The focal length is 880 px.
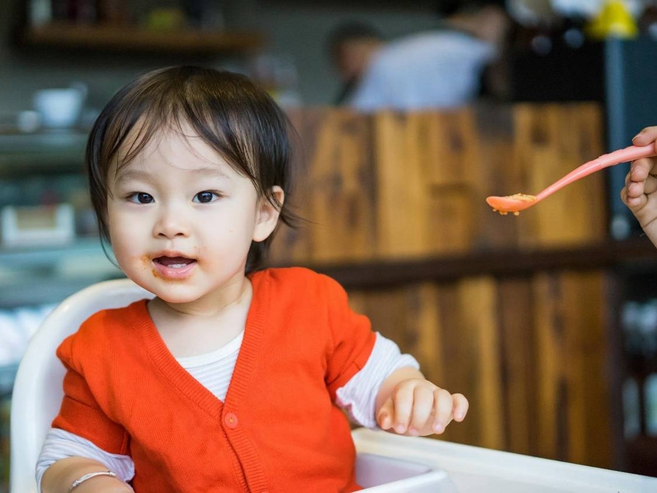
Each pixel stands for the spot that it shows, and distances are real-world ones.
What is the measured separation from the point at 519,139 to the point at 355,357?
1.53 meters

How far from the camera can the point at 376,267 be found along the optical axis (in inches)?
87.7

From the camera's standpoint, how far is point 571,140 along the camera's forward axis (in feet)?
7.98

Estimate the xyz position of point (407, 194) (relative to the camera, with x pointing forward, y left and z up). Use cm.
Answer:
(230, -21, 14)

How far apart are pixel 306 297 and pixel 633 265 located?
202 centimetres

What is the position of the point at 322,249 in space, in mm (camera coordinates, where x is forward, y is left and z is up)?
(2206, 14, -8)

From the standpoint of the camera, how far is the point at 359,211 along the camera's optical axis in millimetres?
2247

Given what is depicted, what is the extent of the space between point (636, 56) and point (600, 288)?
642mm

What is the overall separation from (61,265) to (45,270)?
0.04 m

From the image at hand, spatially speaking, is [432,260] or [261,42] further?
[261,42]

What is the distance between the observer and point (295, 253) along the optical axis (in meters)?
2.17

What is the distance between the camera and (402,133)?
7.49 feet

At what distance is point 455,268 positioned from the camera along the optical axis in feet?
7.61

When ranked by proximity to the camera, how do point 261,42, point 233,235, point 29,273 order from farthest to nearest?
point 261,42 > point 29,273 > point 233,235

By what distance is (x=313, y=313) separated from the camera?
1.01m

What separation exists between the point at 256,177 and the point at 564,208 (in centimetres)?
165

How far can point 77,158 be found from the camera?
2329 millimetres

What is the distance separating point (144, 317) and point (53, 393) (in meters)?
0.16

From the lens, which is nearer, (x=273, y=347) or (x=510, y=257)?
(x=273, y=347)

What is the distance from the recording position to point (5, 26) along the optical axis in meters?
3.28

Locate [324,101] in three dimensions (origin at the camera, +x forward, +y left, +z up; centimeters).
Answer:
(398, 2, 65)

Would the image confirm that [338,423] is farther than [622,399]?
No

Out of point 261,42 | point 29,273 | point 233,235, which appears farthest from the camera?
point 261,42
